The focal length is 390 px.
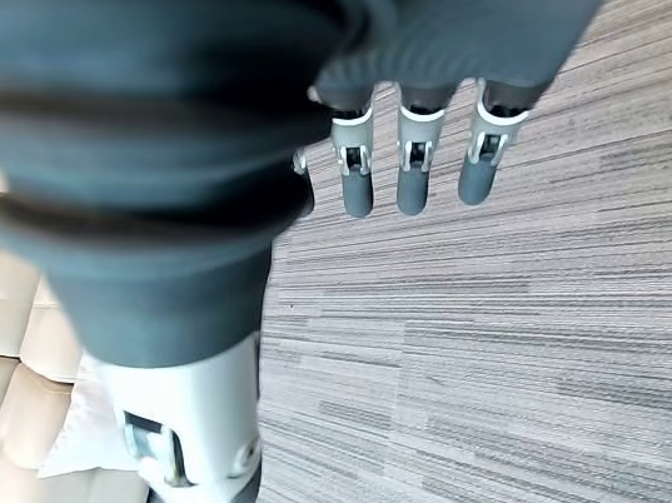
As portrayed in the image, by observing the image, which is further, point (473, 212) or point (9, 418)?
point (9, 418)

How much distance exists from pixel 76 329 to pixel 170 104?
0.119 ft

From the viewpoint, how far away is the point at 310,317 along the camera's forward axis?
3.306ft

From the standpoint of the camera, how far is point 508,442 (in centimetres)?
61.5

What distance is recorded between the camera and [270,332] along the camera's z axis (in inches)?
42.88

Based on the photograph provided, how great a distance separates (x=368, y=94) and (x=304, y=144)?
1.50 inches

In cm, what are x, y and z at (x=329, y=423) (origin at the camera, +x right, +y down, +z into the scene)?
(-1.3, 38.5, 85.4)

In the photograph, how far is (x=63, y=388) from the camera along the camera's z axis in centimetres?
106.2

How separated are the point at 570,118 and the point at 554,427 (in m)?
0.529

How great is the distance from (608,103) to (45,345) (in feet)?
4.761

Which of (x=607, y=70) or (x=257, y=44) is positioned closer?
(x=257, y=44)

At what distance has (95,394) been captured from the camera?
1006mm

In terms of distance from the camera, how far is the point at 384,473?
73.2 cm

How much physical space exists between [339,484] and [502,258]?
0.561 metres

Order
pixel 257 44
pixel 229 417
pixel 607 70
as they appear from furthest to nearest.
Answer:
pixel 607 70
pixel 229 417
pixel 257 44

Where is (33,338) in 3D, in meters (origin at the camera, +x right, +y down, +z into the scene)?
(-0.935, 0.270, 1.211)

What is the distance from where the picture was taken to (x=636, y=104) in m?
0.664

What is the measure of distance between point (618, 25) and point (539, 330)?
0.553 meters

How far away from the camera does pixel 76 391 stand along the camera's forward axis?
1.011 metres

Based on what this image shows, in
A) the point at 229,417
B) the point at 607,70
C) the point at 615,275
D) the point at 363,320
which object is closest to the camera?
the point at 229,417

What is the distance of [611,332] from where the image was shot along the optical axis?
57.9 centimetres

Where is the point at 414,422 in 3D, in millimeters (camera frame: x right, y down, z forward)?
(151, 326, 729)

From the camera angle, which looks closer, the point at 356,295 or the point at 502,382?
the point at 502,382
